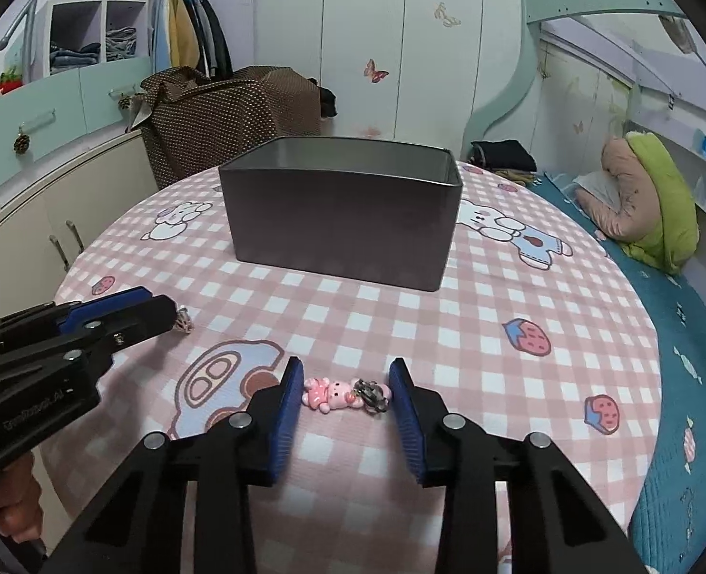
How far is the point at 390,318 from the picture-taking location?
15.9 centimetres

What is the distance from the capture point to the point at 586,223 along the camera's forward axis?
0.985 m

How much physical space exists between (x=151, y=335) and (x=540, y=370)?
19.9cm

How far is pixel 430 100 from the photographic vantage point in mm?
1250

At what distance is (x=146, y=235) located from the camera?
0.230 metres

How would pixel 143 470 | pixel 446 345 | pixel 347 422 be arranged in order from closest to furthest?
pixel 143 470, pixel 347 422, pixel 446 345

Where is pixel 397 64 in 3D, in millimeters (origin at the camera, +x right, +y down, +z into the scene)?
(233, -1108, 1141)

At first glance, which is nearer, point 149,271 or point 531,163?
point 149,271

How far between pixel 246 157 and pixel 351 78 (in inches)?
55.18

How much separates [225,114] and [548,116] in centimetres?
161.0

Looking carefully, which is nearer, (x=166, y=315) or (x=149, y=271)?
(x=166, y=315)

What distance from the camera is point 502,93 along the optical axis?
114.3cm

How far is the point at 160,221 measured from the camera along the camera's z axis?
0.824 ft

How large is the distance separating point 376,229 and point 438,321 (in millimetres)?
61

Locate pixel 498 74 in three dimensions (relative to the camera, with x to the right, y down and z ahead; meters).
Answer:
(0.764, -1.102, 1.090)

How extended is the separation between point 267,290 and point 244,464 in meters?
0.124

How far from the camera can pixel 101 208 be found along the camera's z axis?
58.8 cm

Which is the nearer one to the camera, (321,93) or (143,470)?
(143,470)

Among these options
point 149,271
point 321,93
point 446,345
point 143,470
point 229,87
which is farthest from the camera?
point 321,93

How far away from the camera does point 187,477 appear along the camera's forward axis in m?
0.059

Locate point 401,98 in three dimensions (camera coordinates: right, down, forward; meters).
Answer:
(0.255, -0.957, 1.262)

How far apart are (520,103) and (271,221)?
166.9cm

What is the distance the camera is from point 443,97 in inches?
48.40
